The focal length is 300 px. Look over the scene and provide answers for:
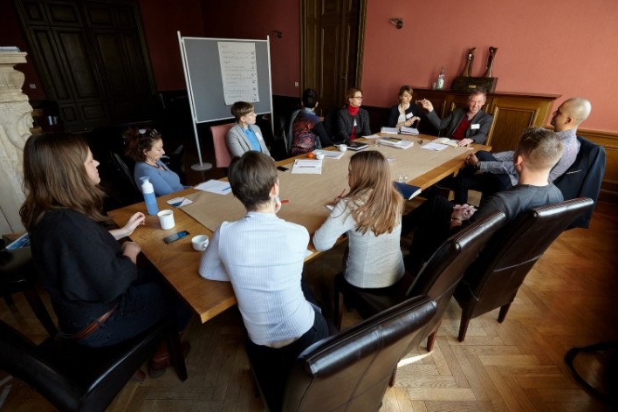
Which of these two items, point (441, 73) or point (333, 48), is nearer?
point (441, 73)

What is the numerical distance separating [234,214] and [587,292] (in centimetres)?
252

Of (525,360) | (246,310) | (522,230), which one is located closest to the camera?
(246,310)

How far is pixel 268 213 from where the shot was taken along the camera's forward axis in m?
1.06

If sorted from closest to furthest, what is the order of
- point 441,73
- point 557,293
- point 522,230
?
point 522,230 → point 557,293 → point 441,73

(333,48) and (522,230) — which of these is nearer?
(522,230)

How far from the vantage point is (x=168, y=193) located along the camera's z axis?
6.73ft

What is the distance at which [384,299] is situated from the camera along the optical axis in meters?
1.45

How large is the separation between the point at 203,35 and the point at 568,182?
8.17m

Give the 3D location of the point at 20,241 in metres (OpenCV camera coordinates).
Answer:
(-1.80, 0.22, 1.89)

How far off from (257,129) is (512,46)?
3232 mm

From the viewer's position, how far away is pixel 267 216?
3.27 feet

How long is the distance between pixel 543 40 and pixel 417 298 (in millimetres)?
4185

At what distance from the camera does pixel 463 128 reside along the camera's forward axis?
3.36 metres

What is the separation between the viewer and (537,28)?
3463mm

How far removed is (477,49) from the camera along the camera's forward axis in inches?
152

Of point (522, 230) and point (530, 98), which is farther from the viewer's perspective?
point (530, 98)

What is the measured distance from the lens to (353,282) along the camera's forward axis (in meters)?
1.53

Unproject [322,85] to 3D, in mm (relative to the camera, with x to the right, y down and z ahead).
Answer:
(251, -2250, 5644)

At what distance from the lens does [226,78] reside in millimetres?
4537

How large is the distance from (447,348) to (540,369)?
1.53 feet

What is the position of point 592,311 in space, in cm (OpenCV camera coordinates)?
(187, 70, 201)

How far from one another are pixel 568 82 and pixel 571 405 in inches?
138
